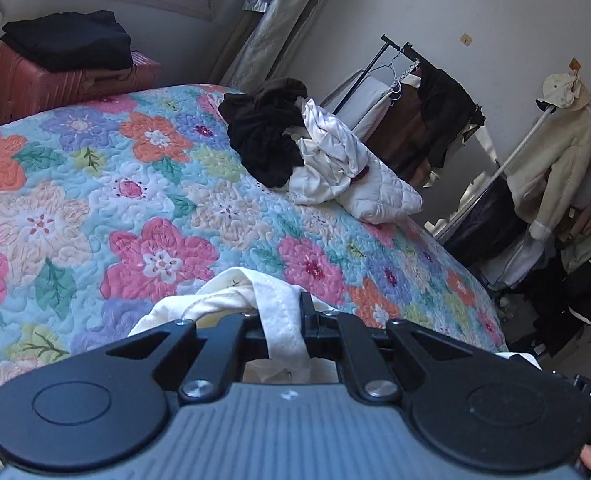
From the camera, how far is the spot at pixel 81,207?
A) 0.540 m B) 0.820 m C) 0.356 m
C
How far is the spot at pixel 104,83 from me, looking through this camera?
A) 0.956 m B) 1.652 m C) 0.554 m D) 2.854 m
C
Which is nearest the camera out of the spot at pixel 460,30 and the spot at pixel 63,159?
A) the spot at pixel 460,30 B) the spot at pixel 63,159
B
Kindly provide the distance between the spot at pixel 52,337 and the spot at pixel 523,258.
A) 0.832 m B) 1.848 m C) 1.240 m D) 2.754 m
B
